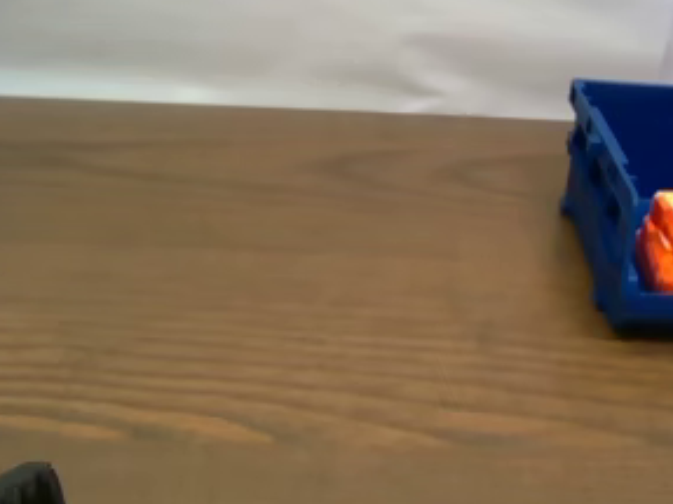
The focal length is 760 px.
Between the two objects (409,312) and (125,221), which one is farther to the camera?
(125,221)

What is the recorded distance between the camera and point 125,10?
56.7 centimetres

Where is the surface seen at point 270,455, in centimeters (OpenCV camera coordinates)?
(-2.6, 8.4, 31.9)

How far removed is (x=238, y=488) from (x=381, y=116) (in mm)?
359

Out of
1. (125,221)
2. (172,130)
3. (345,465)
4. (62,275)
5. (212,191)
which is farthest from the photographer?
(172,130)

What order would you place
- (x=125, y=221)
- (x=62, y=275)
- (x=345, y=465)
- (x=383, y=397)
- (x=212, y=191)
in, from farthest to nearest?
1. (x=212, y=191)
2. (x=125, y=221)
3. (x=62, y=275)
4. (x=383, y=397)
5. (x=345, y=465)

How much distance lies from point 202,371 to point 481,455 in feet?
0.438

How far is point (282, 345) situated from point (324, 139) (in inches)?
8.96

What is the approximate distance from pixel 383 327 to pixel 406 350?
21 millimetres

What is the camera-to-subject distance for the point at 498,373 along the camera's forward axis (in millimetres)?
356

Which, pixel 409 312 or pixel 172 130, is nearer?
pixel 409 312

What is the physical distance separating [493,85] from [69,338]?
0.356m

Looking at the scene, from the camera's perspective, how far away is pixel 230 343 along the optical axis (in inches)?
14.87

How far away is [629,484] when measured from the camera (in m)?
0.301

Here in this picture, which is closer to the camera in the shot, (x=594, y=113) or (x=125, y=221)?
(x=594, y=113)

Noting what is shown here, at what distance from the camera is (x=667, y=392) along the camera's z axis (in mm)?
344

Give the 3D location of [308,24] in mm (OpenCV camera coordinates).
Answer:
(-19, -167, 560)

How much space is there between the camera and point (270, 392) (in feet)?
1.146

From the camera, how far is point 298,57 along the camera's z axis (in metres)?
0.574

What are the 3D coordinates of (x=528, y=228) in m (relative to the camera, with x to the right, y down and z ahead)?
(0.120, -0.015, 0.462)

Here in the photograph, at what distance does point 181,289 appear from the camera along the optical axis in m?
0.413

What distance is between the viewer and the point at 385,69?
1.880ft

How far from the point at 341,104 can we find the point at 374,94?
27 mm
